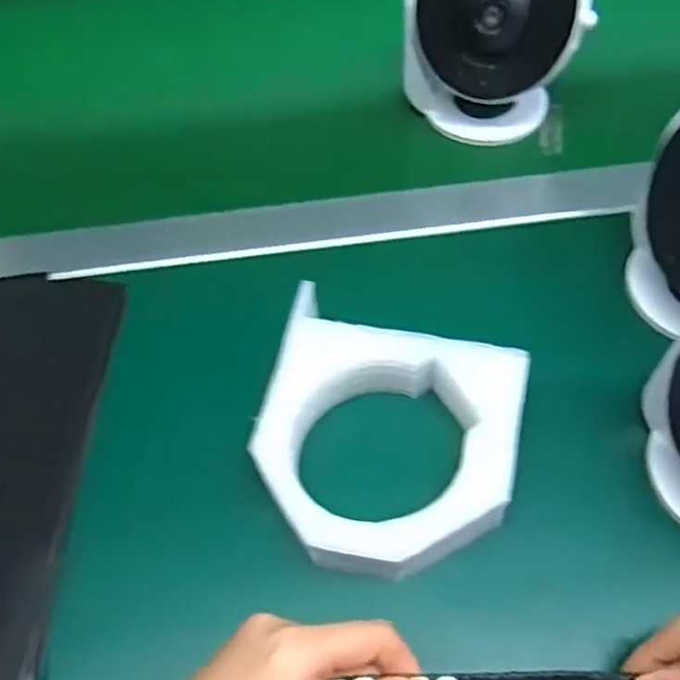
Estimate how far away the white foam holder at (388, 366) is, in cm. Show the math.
Edges: (261, 403), (514, 485)
Real span ≈ 13.2 cm
Span in the image = √((514 - 261)² + (485 - 403)²) = 266 px
Focal length ≈ 670 px
Distance = focal length × real span / span in the image = 670 × 13.2 / 266 = 33.2 cm
